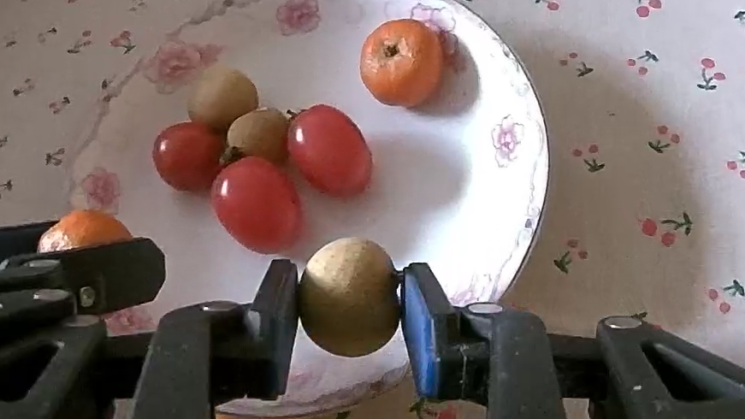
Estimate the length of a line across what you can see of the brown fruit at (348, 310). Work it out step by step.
Real size ≈ 2.7 cm
Endpoints: (344, 237), (352, 357)
Apparent size = √((352 - 344)² + (357 - 237)²) = 120 px
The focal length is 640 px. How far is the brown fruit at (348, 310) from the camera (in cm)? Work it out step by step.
Depth = focal length × real size / apparent size = 640 × 2.7 / 120 = 14.4 cm
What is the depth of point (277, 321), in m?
0.109
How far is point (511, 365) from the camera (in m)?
0.079
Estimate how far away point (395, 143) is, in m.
0.252
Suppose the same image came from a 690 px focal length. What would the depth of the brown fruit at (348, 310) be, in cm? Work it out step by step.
Depth = focal length × real size / apparent size = 690 × 2.7 / 120 = 15.5 cm
